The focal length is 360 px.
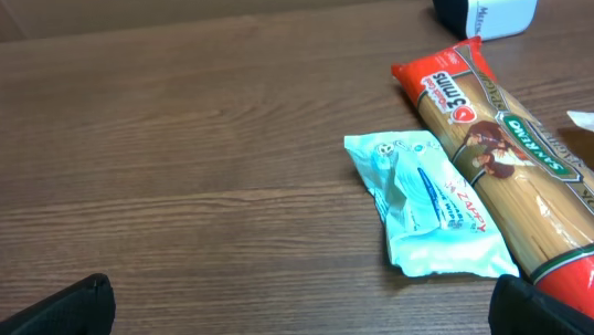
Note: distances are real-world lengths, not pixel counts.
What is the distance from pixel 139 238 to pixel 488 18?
44.9 cm

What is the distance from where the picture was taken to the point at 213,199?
12.08 inches

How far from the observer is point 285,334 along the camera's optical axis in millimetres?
223

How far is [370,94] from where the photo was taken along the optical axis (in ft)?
1.29

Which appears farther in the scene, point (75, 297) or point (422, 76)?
point (422, 76)

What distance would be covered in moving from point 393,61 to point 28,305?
16.80 inches

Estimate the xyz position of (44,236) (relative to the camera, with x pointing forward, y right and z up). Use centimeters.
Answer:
(29.6, -21.1, -5.7)

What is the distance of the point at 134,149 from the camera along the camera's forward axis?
14.38 inches

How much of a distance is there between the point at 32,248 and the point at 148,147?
0.13 meters

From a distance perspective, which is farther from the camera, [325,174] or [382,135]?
[325,174]

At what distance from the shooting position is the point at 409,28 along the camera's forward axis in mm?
493

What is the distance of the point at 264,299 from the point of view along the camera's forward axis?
24.0 centimetres

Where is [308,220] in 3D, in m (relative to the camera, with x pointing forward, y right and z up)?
(0.282, 0.009, -0.042)

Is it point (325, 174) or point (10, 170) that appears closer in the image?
point (325, 174)

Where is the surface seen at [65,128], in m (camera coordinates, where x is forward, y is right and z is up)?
(0.404, -0.264, 0.044)

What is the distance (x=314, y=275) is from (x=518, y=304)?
182 mm

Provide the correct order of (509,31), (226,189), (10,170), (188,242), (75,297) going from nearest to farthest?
(75,297)
(188,242)
(226,189)
(10,170)
(509,31)

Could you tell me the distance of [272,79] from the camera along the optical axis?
1.428ft

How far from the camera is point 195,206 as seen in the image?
0.30 metres

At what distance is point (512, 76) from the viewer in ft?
1.28

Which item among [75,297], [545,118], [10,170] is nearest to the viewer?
[75,297]

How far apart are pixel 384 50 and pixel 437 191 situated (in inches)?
10.56

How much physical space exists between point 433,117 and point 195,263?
235 millimetres
